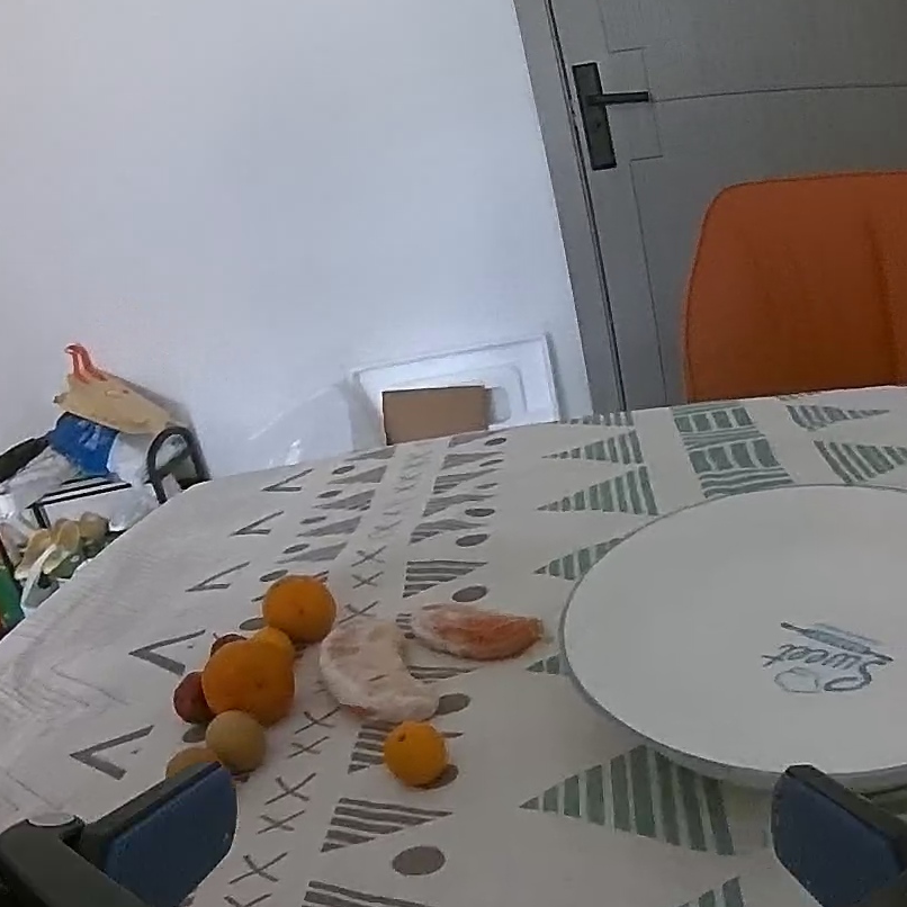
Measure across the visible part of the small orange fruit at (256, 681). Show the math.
True size ≈ 4.4 cm
Edges: (203, 669), (294, 690)
Size in the image = √((294 - 203)² + (690 - 669)²) = 93 px
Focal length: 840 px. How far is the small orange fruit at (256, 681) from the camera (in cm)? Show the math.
Distance from the camera = focal length · true size / size in the image = 840 · 4.4 / 93 = 39.7 cm
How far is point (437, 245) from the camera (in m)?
1.780
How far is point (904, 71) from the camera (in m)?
1.433
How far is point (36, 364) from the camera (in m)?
2.027
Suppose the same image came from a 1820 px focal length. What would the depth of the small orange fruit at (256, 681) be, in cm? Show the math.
Distance from the camera = focal length · true size / size in the image = 1820 · 4.4 / 93 = 86.1 cm
